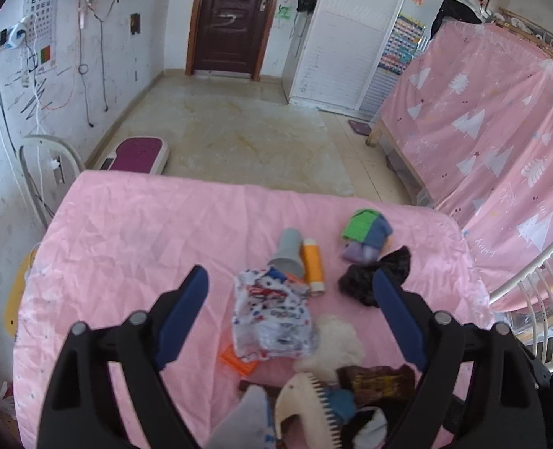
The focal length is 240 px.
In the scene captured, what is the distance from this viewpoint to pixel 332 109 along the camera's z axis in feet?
7.262

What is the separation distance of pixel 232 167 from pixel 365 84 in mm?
1700

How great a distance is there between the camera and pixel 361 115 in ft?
7.454

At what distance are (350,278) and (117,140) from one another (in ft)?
5.949

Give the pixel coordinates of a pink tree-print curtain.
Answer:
(490, 130)

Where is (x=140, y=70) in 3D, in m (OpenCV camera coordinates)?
(-1.256, -1.344, 1.517)

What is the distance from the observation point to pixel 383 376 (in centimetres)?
12.9

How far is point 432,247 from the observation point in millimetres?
267

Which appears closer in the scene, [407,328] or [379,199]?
[407,328]

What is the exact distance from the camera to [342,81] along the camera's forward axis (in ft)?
6.471

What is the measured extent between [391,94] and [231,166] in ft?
4.625

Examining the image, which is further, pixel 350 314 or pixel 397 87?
pixel 397 87

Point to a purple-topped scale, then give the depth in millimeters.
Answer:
(136,154), 1133 millimeters

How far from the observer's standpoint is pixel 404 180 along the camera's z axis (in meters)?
1.547

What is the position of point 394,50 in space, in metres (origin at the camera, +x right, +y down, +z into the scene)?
(1.176, -1.748, 1.668)

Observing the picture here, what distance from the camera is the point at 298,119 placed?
1.965m

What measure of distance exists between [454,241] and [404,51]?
8.161 feet

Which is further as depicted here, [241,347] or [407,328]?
[241,347]

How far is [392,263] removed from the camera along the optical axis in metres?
0.201

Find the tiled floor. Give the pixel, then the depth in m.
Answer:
(241, 130), 1.684 m
